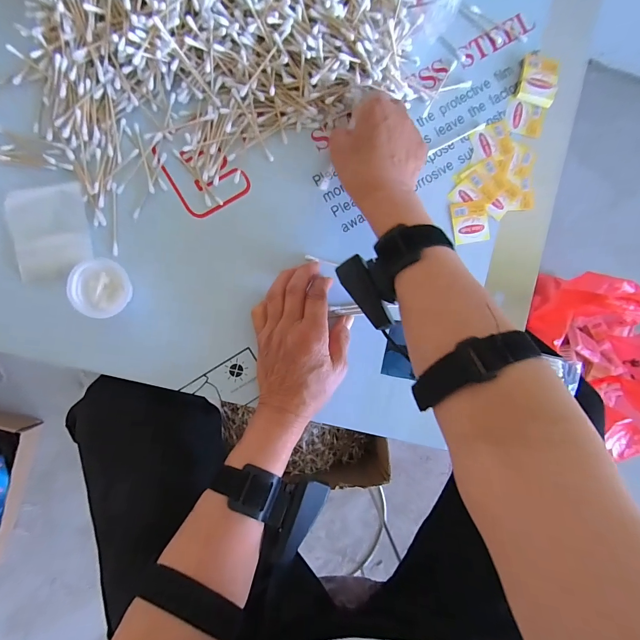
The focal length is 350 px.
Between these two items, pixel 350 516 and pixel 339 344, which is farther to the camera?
pixel 350 516

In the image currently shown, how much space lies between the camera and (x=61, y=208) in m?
0.336

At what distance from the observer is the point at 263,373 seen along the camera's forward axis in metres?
0.340

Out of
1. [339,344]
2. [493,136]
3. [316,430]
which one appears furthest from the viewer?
[316,430]

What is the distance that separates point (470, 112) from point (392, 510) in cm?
79.9

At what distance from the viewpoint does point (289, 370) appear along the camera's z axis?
314 millimetres

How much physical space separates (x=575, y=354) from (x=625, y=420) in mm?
194

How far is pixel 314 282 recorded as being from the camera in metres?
0.333

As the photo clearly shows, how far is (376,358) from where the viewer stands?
37.1 centimetres

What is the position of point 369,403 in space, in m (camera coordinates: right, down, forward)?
(0.052, 0.089, 0.368)

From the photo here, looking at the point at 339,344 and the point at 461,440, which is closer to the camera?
the point at 461,440

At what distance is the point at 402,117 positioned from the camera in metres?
0.304

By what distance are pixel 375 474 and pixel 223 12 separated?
705 millimetres

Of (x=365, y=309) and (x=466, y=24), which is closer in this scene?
(x=365, y=309)

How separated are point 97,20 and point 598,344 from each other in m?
0.979

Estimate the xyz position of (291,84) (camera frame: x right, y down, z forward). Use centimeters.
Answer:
(-2.8, -23.2, 33.9)

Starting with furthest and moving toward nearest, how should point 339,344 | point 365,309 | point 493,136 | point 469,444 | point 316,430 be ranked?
point 316,430 > point 493,136 > point 339,344 > point 365,309 > point 469,444

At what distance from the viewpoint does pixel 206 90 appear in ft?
1.114

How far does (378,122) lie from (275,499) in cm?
33.5

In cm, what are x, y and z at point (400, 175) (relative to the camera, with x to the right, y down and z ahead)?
(6.9, -12.5, 29.9)

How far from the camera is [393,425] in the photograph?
0.356 metres

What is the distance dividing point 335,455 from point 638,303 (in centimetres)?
60.6

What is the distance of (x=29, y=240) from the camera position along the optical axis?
33.4 cm
